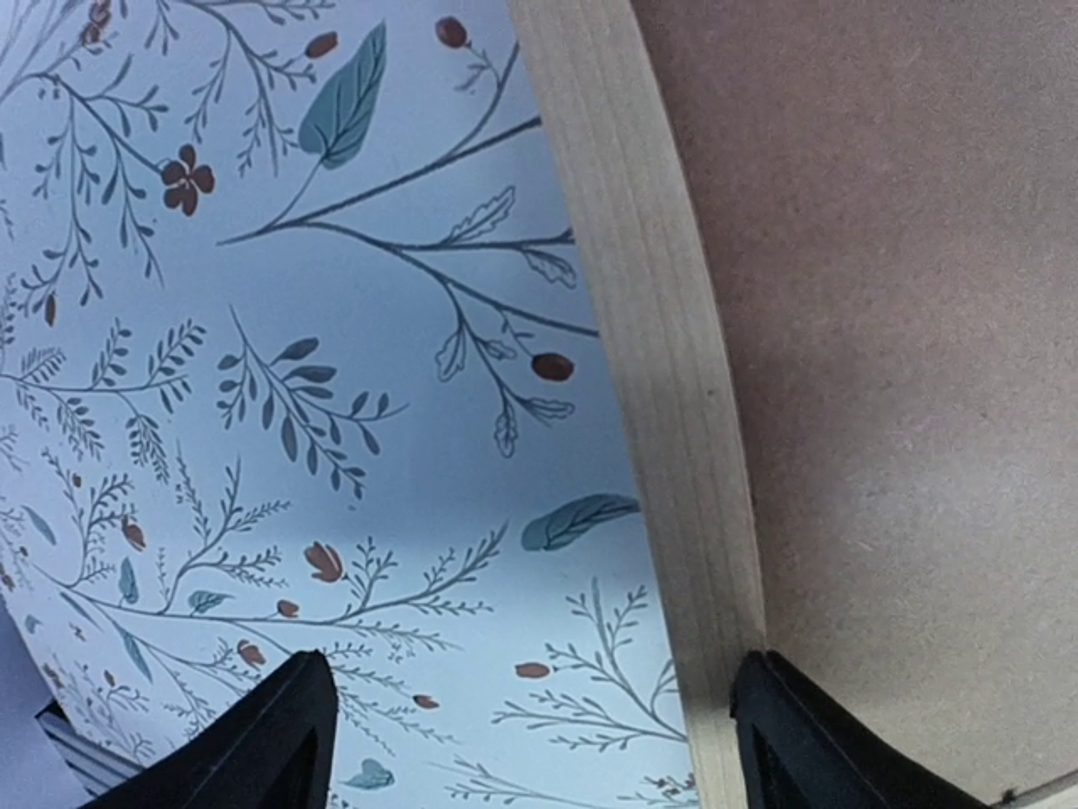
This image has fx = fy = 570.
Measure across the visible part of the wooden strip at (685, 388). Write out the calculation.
Actual size ≈ 1.7 cm
Endpoints: (622, 404), (730, 378)
Size in pixels = sqrt((730 - 622)^2 + (404 - 378)^2) = 111 px
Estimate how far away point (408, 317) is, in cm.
11.6
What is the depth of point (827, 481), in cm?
8.7
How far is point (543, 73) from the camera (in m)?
0.08
